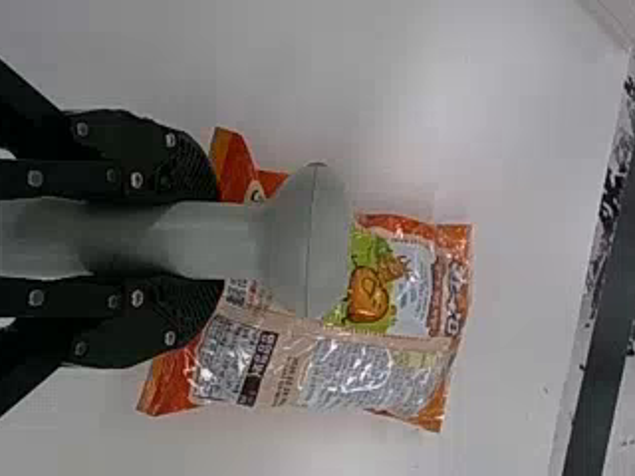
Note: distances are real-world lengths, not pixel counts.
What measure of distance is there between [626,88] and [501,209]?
1.970m

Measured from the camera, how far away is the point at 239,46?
0.297 metres

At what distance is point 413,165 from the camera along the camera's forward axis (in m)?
0.371

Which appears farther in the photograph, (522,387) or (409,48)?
(522,387)

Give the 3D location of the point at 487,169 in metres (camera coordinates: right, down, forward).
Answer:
(0.168, -0.068, 0.411)

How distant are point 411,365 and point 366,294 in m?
0.070

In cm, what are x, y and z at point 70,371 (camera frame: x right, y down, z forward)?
(-14.1, 7.7, 26.1)

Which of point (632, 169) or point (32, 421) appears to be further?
point (632, 169)

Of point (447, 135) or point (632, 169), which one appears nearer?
point (447, 135)

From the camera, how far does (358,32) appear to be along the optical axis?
339 millimetres

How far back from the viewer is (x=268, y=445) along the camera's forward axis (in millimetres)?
320

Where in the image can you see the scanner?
[308, 244]

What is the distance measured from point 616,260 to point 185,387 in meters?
2.144

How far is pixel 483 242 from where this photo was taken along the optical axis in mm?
412

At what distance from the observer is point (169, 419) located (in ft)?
0.944

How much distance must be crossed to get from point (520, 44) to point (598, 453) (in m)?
2.142

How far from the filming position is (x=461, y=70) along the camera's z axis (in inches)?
15.36

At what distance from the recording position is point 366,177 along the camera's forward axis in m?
0.350
